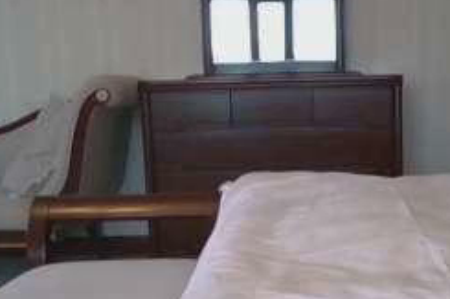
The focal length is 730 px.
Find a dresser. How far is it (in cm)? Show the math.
Position in the image: (212, 131)
Opposite edges: (143, 138), (401, 121)
Size in pixels = √((401 - 143)² + (138 - 121)²) = 259 px
Physical size ≈ 113.3 cm
Distance = focal length · physical size / size in pixels = 730 · 113.3 / 259 = 319.3 cm
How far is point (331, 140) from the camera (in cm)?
319.9
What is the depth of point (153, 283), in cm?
148.9
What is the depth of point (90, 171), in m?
3.056
